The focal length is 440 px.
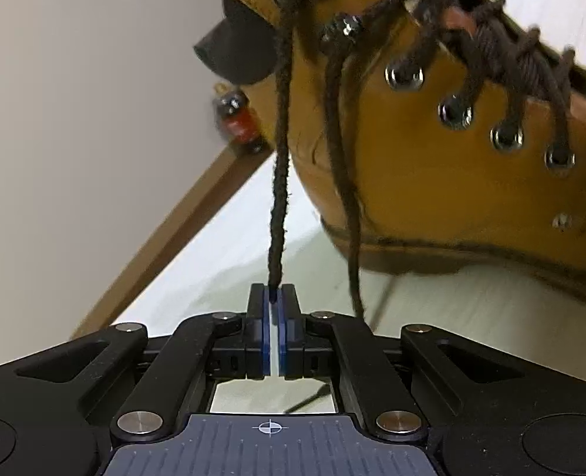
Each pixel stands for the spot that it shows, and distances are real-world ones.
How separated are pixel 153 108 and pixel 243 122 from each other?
396 millimetres

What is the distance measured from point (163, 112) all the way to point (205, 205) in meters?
0.45

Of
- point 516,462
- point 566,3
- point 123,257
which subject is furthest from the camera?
point 123,257

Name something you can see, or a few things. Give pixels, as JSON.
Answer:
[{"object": "crossed brown lace", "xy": [280, 154]}, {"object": "boot", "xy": [474, 130]}]

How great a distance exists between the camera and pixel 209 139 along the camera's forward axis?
196.3 centimetres

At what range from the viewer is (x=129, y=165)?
5.631ft

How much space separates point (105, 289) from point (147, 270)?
20.5 cm

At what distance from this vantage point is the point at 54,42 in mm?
1382

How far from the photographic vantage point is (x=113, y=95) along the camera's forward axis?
1600 millimetres

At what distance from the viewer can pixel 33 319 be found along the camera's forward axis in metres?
1.54

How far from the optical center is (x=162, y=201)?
1.86m

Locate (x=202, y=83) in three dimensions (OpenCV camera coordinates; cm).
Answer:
(-40.8, -69.6, 188.1)

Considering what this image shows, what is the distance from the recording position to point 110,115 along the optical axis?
1.61 metres

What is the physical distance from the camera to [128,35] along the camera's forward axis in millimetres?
1589

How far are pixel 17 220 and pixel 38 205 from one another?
10.3 centimetres

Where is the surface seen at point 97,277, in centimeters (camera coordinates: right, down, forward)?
(-80.7, 17.9, 171.4)

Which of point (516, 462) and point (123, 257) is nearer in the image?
point (516, 462)
